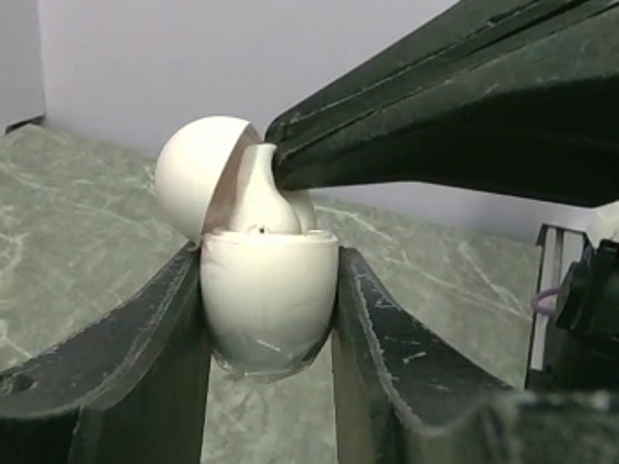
From the camera, how far is the spot at pixel (286, 266) (metres)? Answer in JSON. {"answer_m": 0.113}
Compare the depth of the spot at pixel (127, 136) and the spot at pixel (409, 229); which is closer to the camera? Answer in JSON. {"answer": "spot at pixel (409, 229)"}
Depth check: is the spot at pixel (364, 243) in front of the spot at pixel (391, 364) from the camera's point of view? Answer in JSON. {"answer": false}
How long would a straight line from the spot at pixel (186, 447) to the spot at pixel (231, 124) be (metres)? Answer in JSON. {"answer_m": 0.054}
